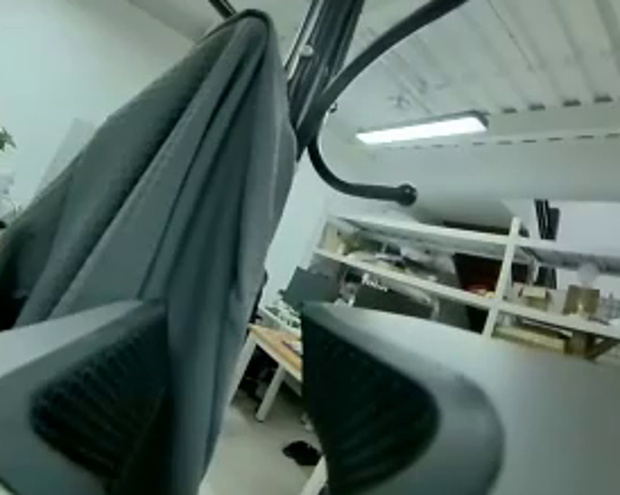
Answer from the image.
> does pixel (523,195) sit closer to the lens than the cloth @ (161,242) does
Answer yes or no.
No.
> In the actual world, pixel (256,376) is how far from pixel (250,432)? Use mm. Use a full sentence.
The straight-line distance between pixel (256,376) and pixel (250,432) is 680 millimeters.
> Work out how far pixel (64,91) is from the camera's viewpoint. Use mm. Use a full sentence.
Relative to the camera, pixel (64,91) sits at a depth of 2013 millimeters.
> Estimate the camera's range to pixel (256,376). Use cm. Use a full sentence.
Looking through the camera, pixel (256,376) is about 300.3 centimeters away.
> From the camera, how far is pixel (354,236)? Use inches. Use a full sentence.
Pixel (354,236) has a depth from the camera of 148.9 inches.
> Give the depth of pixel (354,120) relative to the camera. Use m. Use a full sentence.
Relative to the camera, pixel (354,120) sits at a depth of 3.564 meters.
